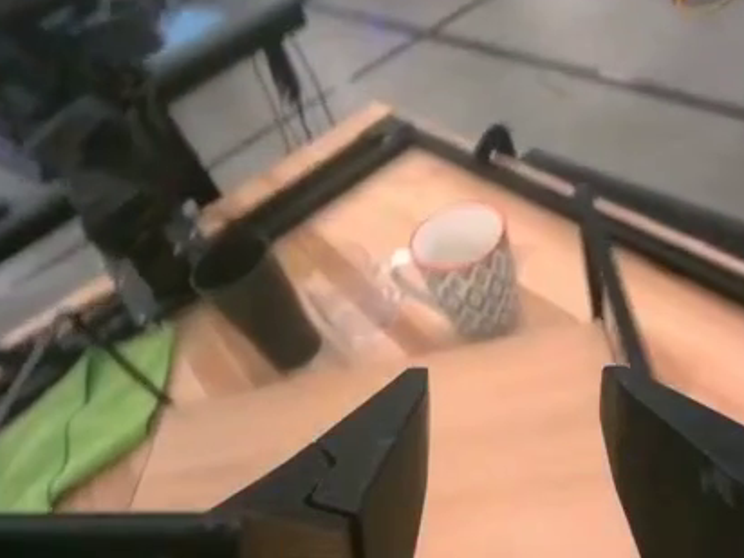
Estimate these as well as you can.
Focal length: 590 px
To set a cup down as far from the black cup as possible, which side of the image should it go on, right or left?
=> Right
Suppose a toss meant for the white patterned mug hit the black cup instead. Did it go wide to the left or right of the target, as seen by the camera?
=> Left
